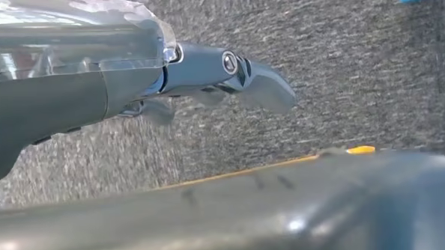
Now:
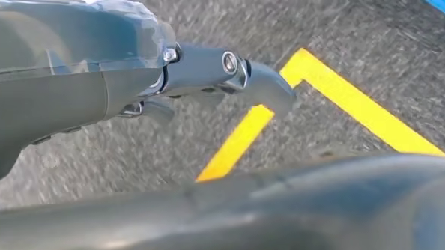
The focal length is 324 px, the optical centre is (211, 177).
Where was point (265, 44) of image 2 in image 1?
[196, 14]
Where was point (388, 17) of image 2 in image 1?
out of view
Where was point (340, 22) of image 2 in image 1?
out of view
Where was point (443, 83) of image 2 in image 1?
out of view
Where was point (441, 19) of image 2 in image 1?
out of view
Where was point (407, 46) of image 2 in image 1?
out of view
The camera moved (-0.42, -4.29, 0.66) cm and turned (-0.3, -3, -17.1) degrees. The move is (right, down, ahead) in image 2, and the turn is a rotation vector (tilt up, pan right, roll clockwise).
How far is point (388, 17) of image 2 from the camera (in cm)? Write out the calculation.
Same point in image 1: out of view, so can't triangulate
Depth ~ 39.8 cm
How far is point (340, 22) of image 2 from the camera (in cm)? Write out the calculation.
Same point in image 1: out of view, so can't triangulate
Depth ~ 41.6 cm
